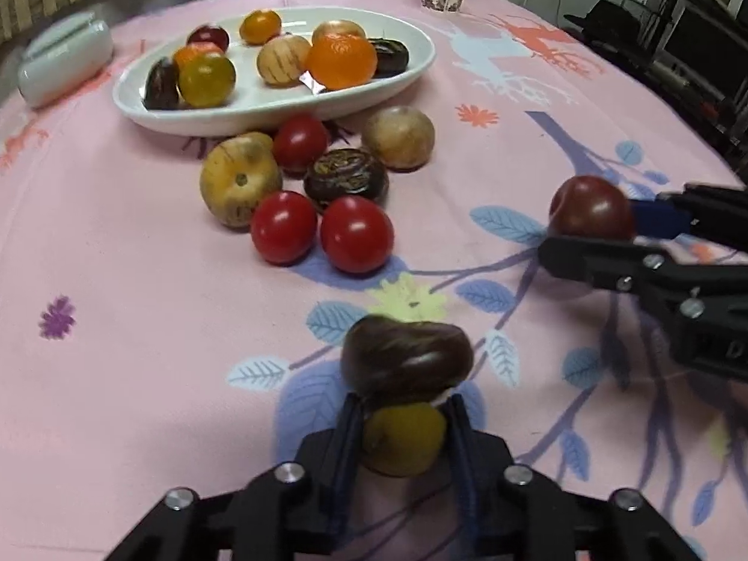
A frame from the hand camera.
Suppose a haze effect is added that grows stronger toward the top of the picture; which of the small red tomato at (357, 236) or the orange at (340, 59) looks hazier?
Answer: the orange
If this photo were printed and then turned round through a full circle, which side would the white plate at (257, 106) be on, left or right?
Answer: left
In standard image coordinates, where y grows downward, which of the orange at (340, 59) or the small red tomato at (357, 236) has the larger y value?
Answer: the small red tomato
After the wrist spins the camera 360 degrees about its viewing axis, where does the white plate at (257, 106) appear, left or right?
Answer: left
